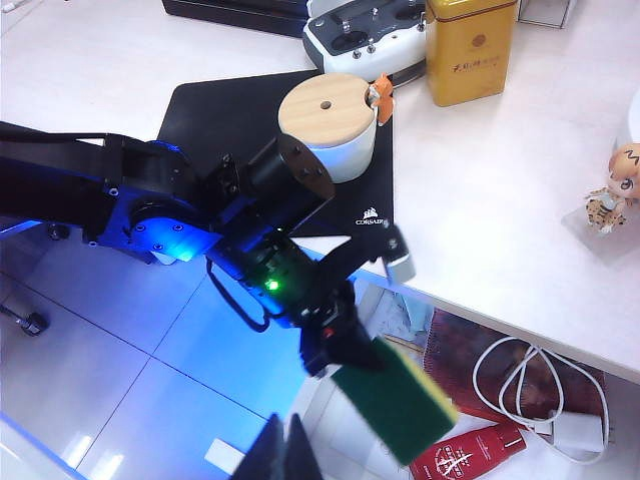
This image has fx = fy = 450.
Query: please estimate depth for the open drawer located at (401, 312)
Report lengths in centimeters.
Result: 60
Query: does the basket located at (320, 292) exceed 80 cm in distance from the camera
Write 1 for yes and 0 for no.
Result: no basket visible
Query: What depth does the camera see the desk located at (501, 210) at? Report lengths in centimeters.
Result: 47
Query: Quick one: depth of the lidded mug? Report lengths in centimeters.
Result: 46
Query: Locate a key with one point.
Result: key not found
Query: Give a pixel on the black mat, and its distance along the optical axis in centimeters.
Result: (221, 114), 63 cm
